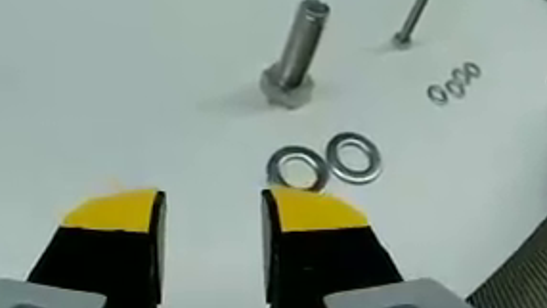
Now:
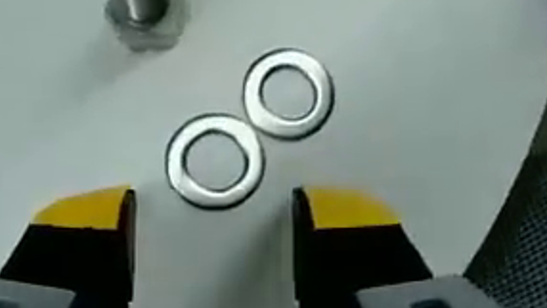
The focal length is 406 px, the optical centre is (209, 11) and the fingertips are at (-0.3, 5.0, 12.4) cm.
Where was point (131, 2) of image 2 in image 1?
[289, 65]
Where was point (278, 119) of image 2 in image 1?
[343, 169]
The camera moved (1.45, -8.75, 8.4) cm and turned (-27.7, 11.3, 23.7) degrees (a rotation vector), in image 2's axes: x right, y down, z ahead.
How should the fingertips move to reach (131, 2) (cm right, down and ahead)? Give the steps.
Same point in image 1: (289, 65)
Lens distortion: small
Corrected for the turn = (289, 65) rotated by (27.7, -11.3, -23.7) degrees = (185, -154)
Shift in y = -154 - 2 = -156 px
Pixels from centre = -154 - 11 = -165 px
Depth = (focal length * move down - pixels from centre * move ahead) / shift = (406 * (-8.75) - (-165) * 8.4) / (-156) = (-3552.5 - (-1386)) / (-156) = -2166.5 / (-156) = 13.9 cm
Right of the camera = (x - centre x) * depth / focal length = (131 - 209) * 13.9 / 406 = -2.7 cm
Down from the camera = (y - centre y) * depth / focal length = (2 - 11) * 13.9 / 406 = -0.3 cm
From the fingertips = (right, down, depth) - fingertips = (-2.7, -0.3, 13.9) - (-0.3, 5.0, 12.4) = (-2.4, -5.3, 1.5) cm
Between the fingers? no
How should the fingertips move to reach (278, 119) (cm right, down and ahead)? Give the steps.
Same point in image 1: (343, 169)
Lens distortion: large, but it mostly cancels out here
Corrected for the turn = (343, 169) rotated by (27.7, -11.3, -23.7) degrees = (265, -78)
Shift in y = -78 - 119 = -197 px
Pixels from centre = -78 - 11 = -89 px
Depth = (focal length * move down - pixels from centre * move ahead) / shift = (406 * (-8.75) - (-89) * 8.4) / (-197) = (-3552.5 - (-747.6)) / (-197) = -2804.9 / (-197) = 14.2 cm
Right of the camera: about 2.5 cm
Down from the camera: about 3.9 cm
From the fingertips = (right, down, depth) - fingertips = (2.5, 3.9, 14.2) - (-0.3, 5.0, 12.4) = (2.8, -1.1, 1.8) cm
Between the fingers? no
